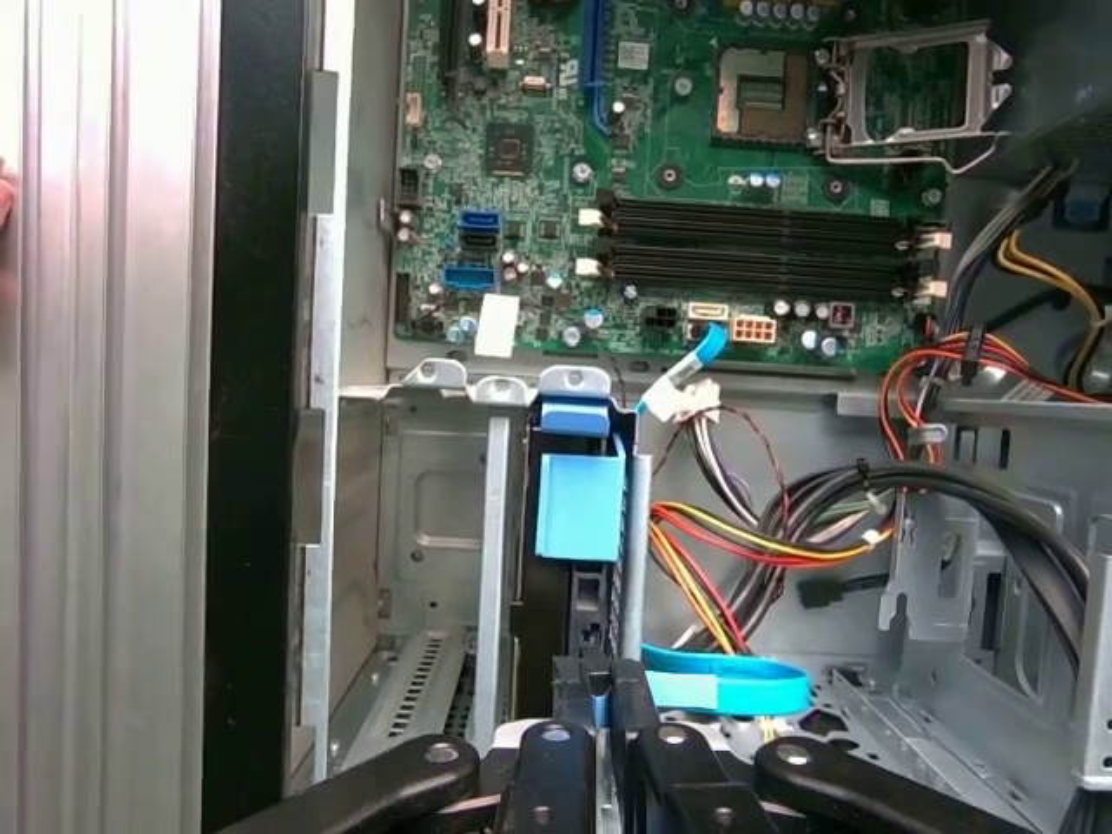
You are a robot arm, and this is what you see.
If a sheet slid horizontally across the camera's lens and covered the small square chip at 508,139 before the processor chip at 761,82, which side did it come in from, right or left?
Left

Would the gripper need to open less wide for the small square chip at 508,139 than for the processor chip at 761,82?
Yes

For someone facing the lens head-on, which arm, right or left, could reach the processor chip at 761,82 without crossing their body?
Left

